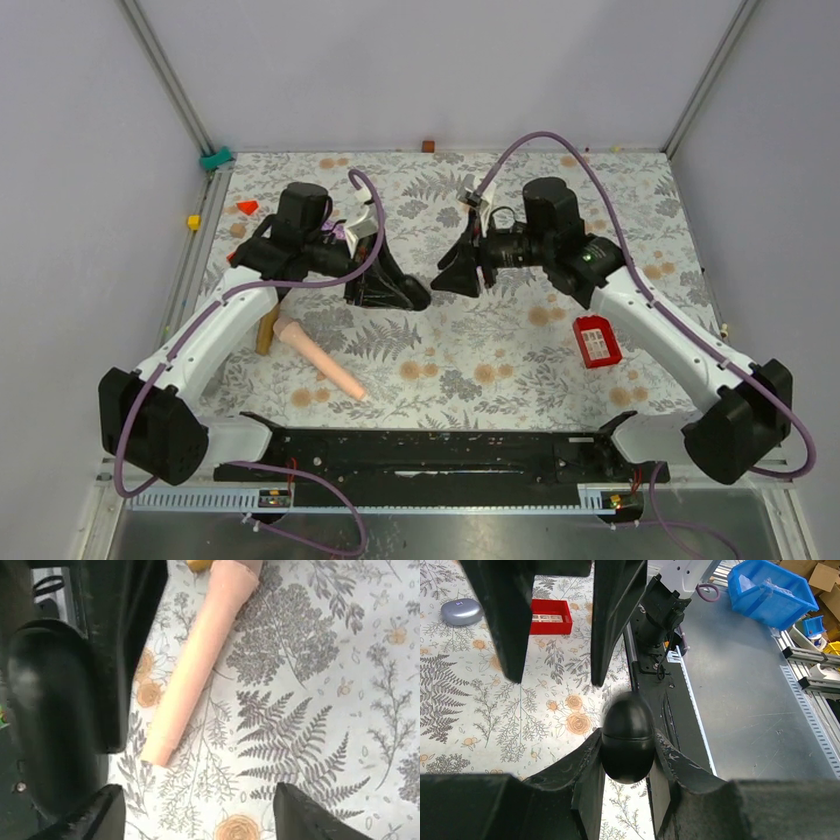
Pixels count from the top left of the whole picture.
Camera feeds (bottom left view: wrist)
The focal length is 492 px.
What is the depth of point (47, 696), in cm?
14.3
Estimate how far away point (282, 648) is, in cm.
46.7
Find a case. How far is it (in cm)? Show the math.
Pixel: (50, 711)
Edges: (11, 723), (94, 712)
Size in pixels = sqrt((94 - 11)^2 + (723 - 712)^2) = 84 px
Physical size: about 2.6 cm
Distance = focal length * physical size / size in pixels = 492 * 2.6 / 84 = 15.2 cm
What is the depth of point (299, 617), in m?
0.474
